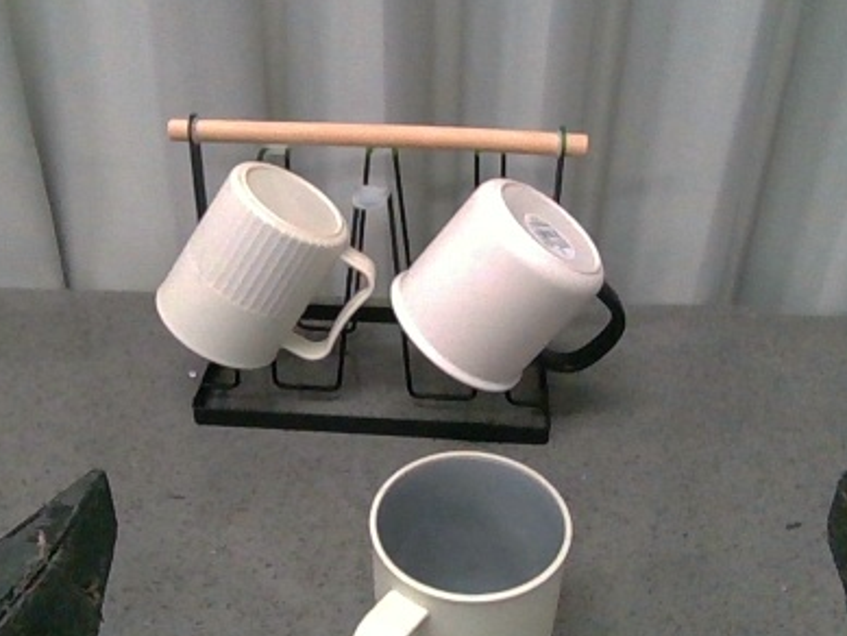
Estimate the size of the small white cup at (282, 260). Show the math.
True span ≈ 11.4 cm
Edges: (219, 362), (323, 196)
Span in pixels = sqrt((323 - 219)^2 + (362 - 196)^2) = 196 px
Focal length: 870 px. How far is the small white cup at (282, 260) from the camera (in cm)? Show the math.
Depth = focal length * true span / span in pixels = 870 * 11.4 / 196 = 50.6 cm
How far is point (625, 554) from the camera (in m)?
0.465
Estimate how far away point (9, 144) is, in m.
0.638
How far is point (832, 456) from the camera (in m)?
0.534
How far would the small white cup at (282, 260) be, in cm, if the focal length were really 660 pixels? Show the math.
Depth = focal length * true span / span in pixels = 660 * 11.4 / 196 = 38.4 cm
